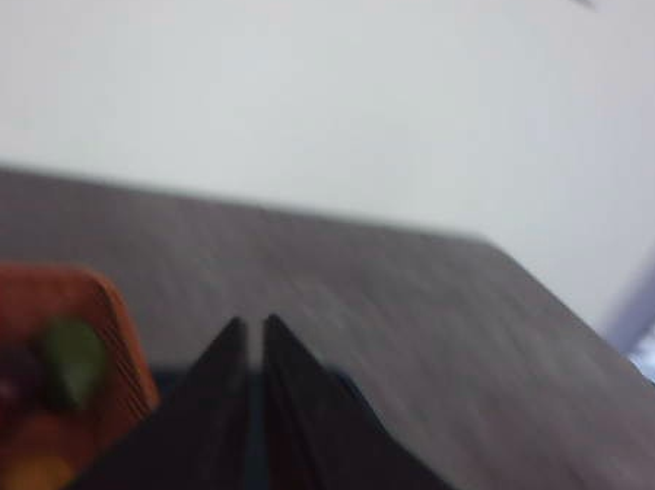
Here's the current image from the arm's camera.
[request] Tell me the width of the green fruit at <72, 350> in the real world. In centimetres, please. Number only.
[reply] 4.4
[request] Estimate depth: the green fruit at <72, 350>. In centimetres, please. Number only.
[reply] 50.2
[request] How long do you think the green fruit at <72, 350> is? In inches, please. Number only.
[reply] 2.8
